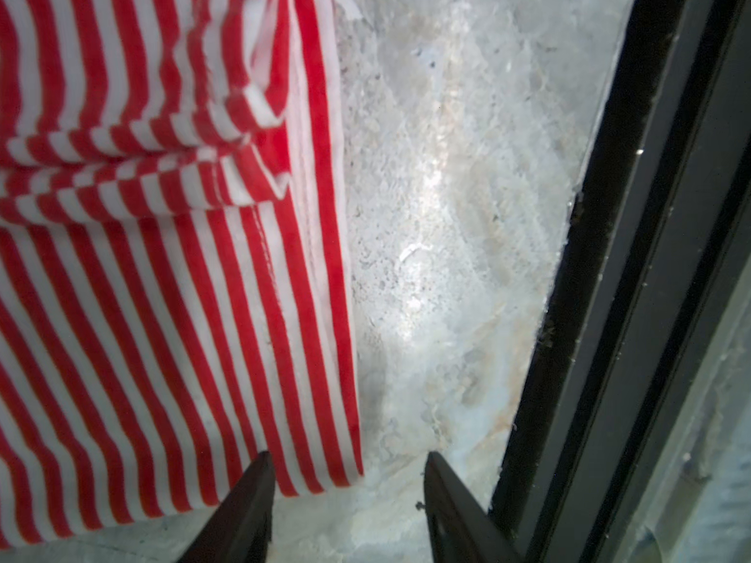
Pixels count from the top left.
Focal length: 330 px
Q: Forward gap along the tool axis between gripper tips and the striped cloth at column 121, row 323 (centimeters)? Roughly is fine. Number only.
A: 2
Q: left or right of the gripper, the striped cloth at column 121, row 323?
A: left
Q: Which direction along the image's vertical axis must the gripper shift to point at the striped cloth at column 121, row 323?
A: up
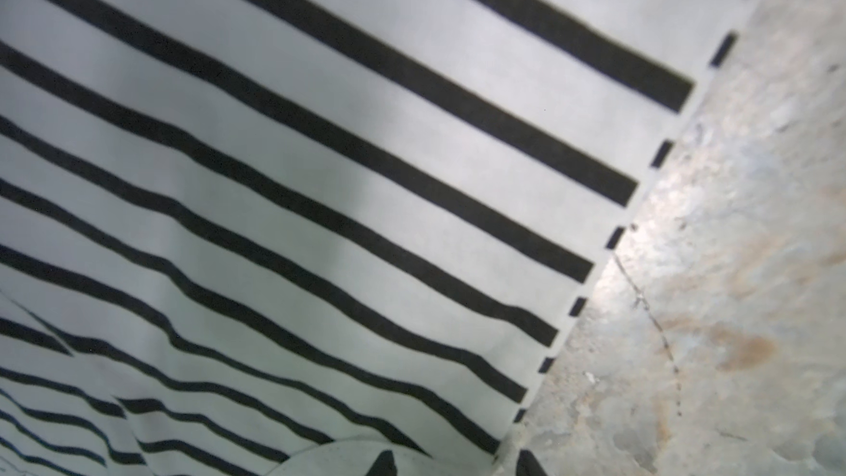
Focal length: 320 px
Q: Forward gap along the tool axis between gripper tips and the striped cloth at column 322, row 187 (centimeters)? Roughly is fine. Number only.
A: 2
Q: left or right of the gripper, the striped cloth at column 322, row 187?
A: left
Q: Which direction along the image's vertical axis must the gripper shift to point at the striped cloth at column 322, row 187?
A: up
